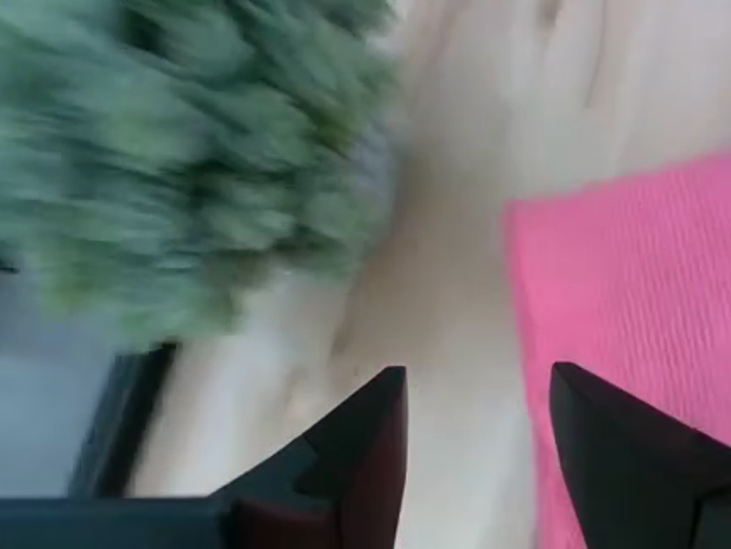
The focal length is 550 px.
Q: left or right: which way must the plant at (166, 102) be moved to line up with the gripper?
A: right
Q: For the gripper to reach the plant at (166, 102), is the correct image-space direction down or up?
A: up
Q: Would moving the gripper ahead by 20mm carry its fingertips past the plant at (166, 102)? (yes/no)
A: no
